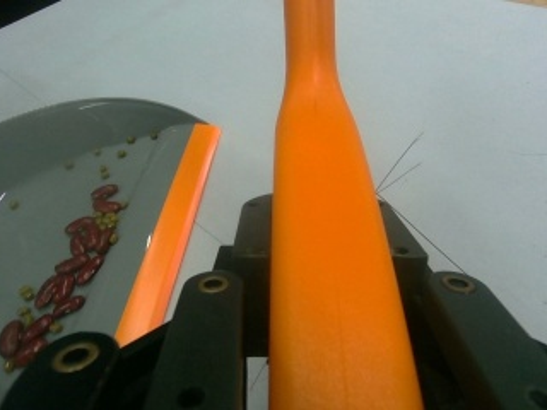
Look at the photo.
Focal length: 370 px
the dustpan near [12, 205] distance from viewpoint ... 23 cm
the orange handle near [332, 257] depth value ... 7 cm
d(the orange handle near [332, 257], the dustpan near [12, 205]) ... 23 cm
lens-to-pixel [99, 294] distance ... 18 cm
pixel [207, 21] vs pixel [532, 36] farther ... pixel [207, 21]
